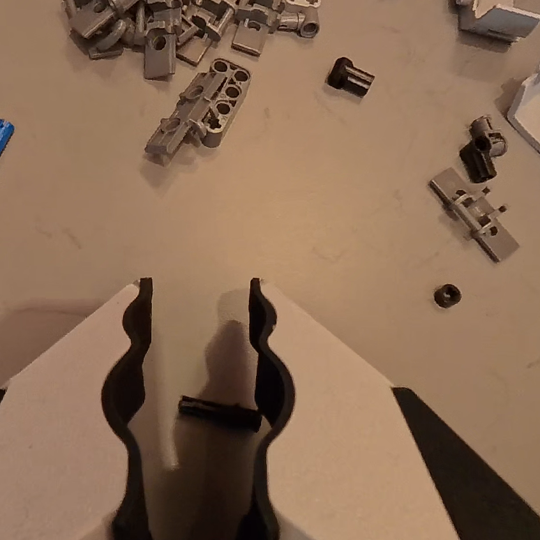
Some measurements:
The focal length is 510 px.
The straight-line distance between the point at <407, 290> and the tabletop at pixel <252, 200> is 2.4 inches.
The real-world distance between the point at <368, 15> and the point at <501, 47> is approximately 2.3 inches.
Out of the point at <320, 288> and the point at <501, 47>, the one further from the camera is the point at <501, 47>.
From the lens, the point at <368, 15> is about 9.2 inches away.
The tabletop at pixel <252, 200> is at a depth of 7.2 inches.
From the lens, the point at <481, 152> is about 8.2 inches away.
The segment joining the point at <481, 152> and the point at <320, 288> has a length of 3.2 inches.
